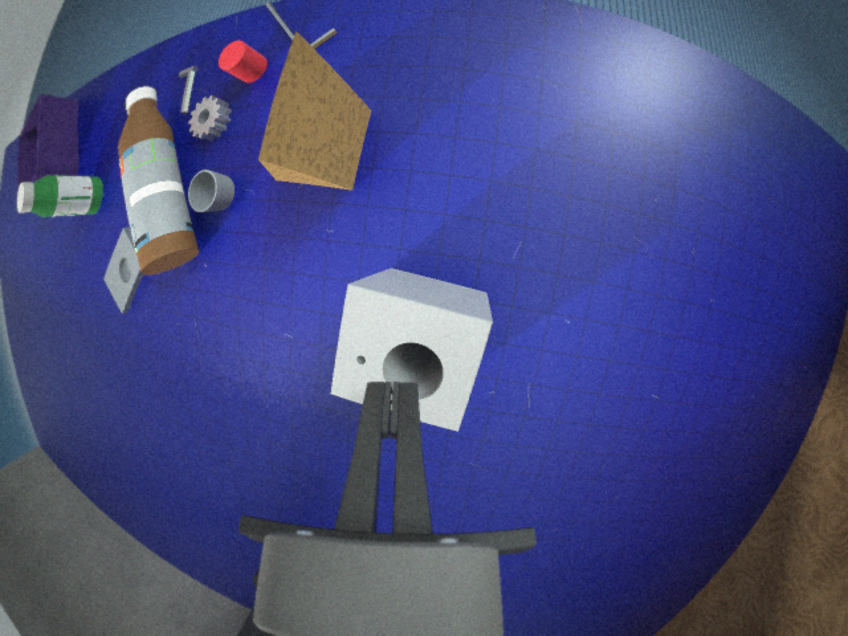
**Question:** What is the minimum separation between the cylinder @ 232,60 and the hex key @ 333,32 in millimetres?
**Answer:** 24 millimeters

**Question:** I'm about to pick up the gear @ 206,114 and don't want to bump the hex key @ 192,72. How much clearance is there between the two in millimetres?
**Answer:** 20 millimeters

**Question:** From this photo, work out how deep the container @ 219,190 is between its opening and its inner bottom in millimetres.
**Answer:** 20 millimeters

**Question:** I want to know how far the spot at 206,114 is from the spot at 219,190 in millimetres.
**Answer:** 78 millimeters

